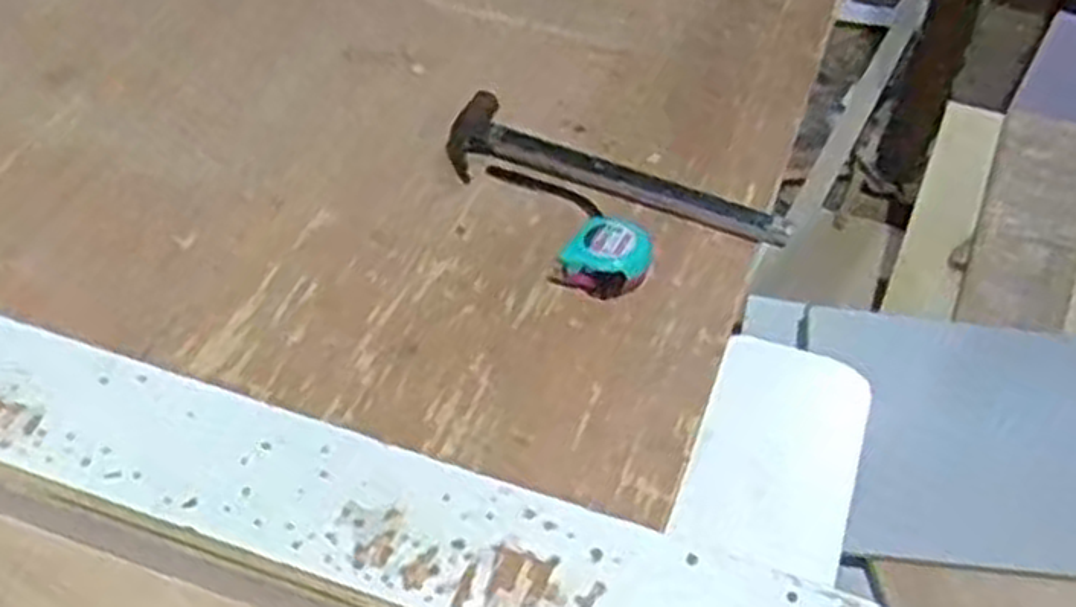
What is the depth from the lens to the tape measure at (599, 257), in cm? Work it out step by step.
Opposite edges: (556, 257), (653, 257)
Real span across the view: about 8.0 cm
Apparent span = 653 - 556 = 97 px
Focal length: about 1100 px
Distance from the camera = focal length * real span / apparent span = 1100 * 8.0 / 97 = 90.7 cm
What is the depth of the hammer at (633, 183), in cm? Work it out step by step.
Opposite edges: (463, 109), (779, 246)
Real span across the view: about 30.4 cm
Apparent span = sqrt((779 - 463)^2 + (246 - 109)^2) = 344 px
Distance from the camera = focal length * real span / apparent span = 1100 * 30.4 / 344 = 97.2 cm
